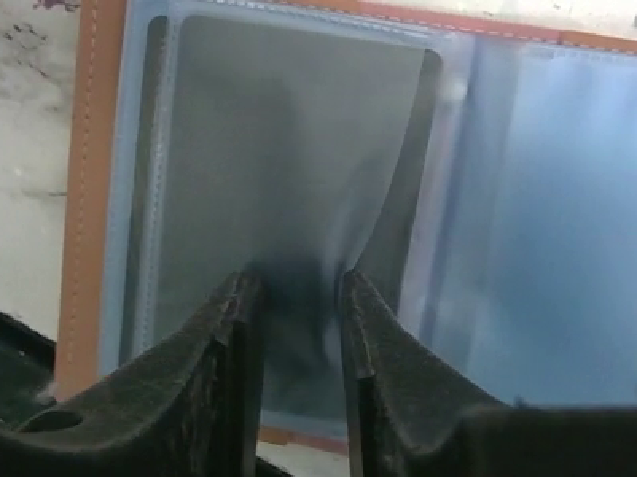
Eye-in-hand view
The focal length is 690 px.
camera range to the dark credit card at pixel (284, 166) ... 15.2 cm
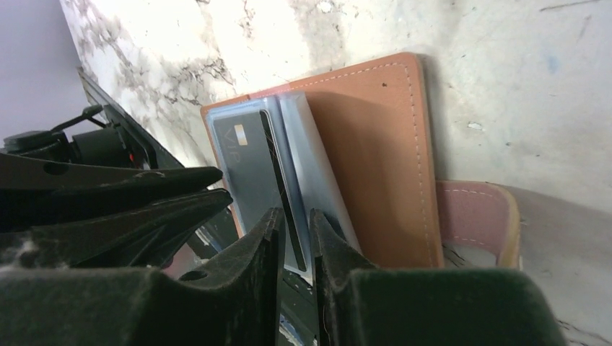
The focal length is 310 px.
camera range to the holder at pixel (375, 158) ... 11.3 cm
